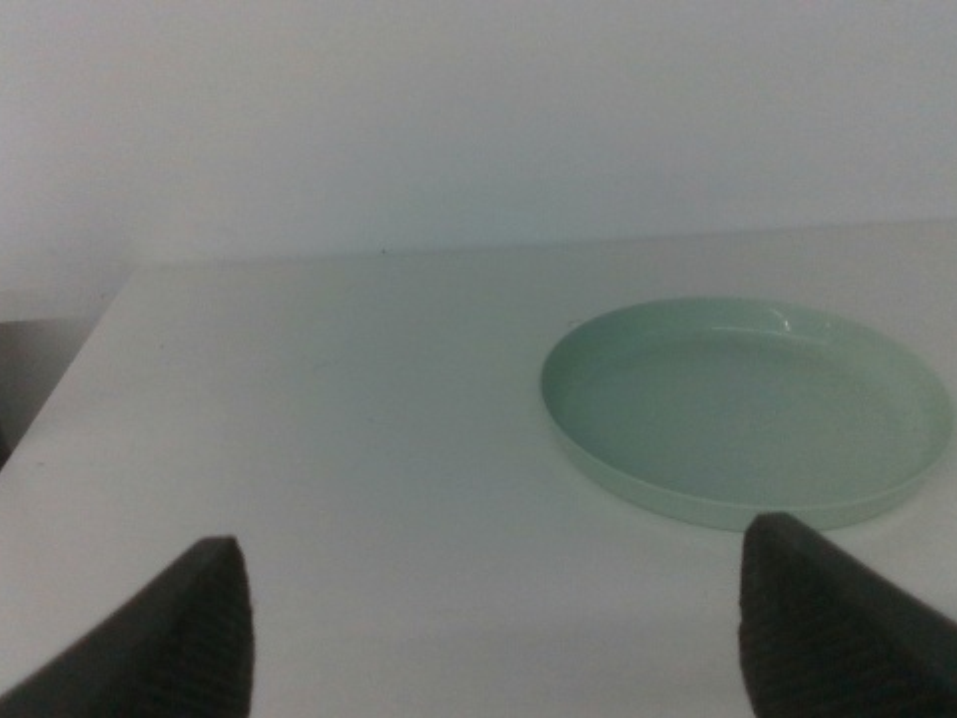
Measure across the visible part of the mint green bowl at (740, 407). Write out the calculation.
Real size ≈ 17.9 cm
Opposite edges: (549, 413), (950, 413)
Size in pixels = 950 − 549 = 401 px
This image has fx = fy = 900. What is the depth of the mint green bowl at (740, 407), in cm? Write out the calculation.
Depth = focal length × real size ÷ size in pixels = 900 × 17.9 ÷ 401 = 40.2 cm
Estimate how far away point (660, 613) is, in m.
0.325
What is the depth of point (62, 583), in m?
0.355
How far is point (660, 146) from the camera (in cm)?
60.0
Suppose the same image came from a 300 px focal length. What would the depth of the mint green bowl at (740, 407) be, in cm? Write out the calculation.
Depth = focal length × real size ÷ size in pixels = 300 × 17.9 ÷ 401 = 13.4 cm
